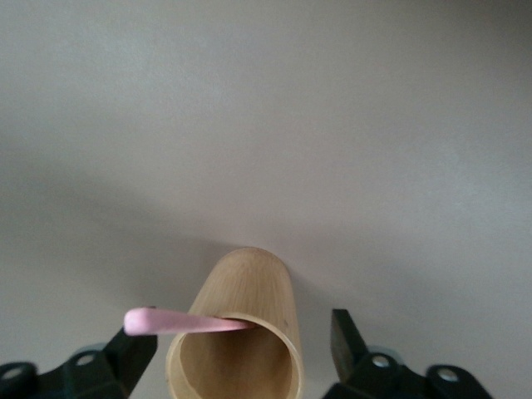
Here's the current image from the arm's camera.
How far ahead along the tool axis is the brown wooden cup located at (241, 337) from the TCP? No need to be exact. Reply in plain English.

The along-axis distance from the fingertips to the brown wooden cup located at (241, 337) works out to 11cm.

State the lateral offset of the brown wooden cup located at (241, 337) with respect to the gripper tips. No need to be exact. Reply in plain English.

Laterally, the brown wooden cup located at (241, 337) lies away from the gripper tips by 1cm to the left.

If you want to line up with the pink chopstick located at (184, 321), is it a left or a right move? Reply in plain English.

Relative to my fingers, the pink chopstick located at (184, 321) is on my left.

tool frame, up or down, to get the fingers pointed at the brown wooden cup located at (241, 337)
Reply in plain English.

To aim directly at the brown wooden cup located at (241, 337), the end effector must shift, in its own frame, down.

